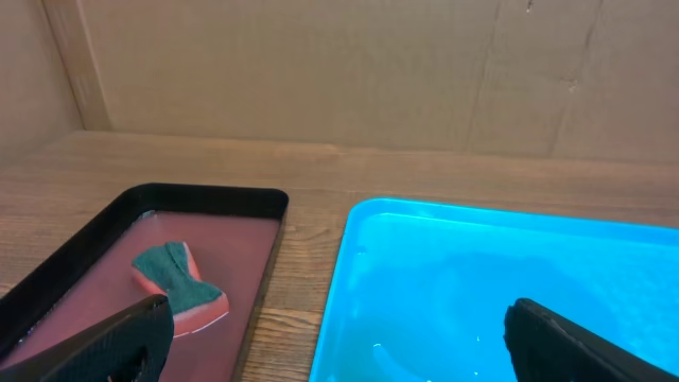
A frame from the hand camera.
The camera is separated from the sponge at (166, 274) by 291 millimeters.
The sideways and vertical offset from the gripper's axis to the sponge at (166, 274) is 148 millimeters to the left and 119 millimeters down.
